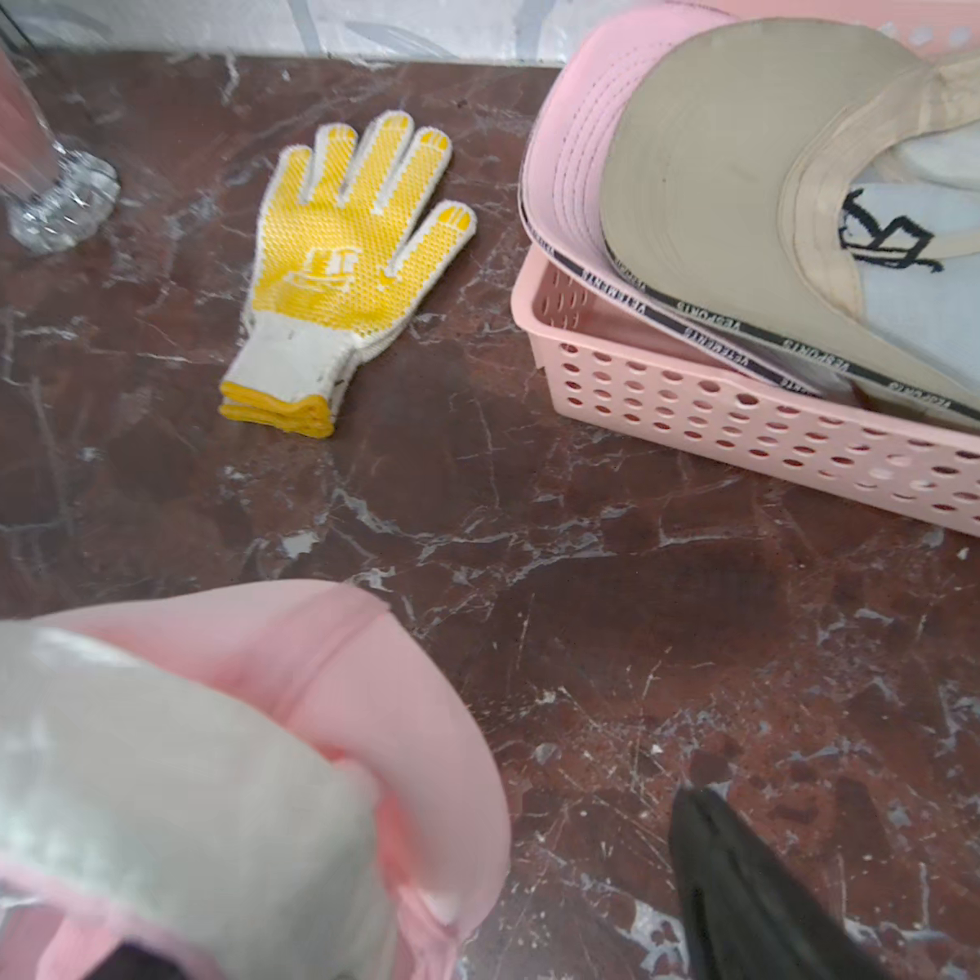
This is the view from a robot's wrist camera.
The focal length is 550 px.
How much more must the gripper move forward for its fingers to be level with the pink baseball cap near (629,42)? I'd say 24.6cm.
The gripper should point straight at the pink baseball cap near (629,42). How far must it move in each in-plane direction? 6.3cm to the right and 14.7cm up.
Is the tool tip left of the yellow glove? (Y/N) N
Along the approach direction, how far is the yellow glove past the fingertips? Approx. 31.4cm.
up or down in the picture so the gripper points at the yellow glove Shift up, then it points at the yellow glove.
